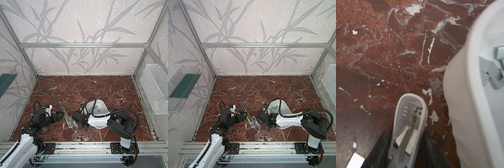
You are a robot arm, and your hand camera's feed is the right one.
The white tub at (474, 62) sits 3.1in from the gripper's fingertips.
